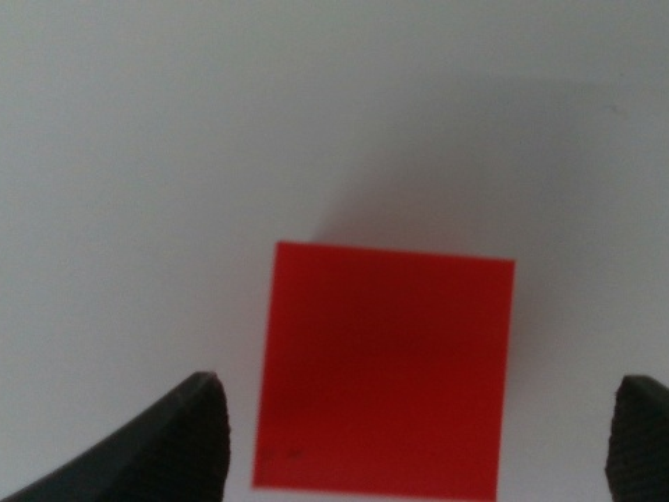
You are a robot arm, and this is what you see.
(1) Quick check: fingertips to the red cube, along the approach axis, how far (mm)? Use a full sentence.
Solution: Along where the gripper points, the separation between its tips and the red cube is 14 mm.
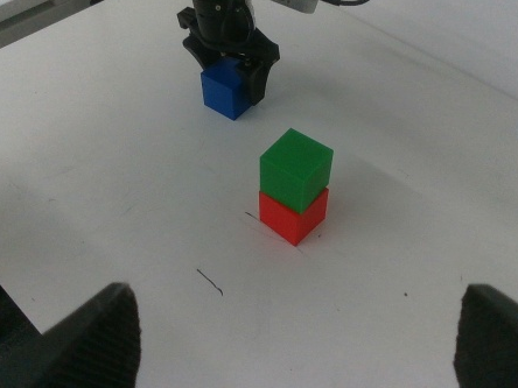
(2) Quick check: fingertips to the small matte bright green cube at (298, 160), along the approach axis, how far (mm)? Use a full sentence.
Solution: Along where the gripper points, the separation between its tips and the small matte bright green cube at (298, 160) is 360 mm.
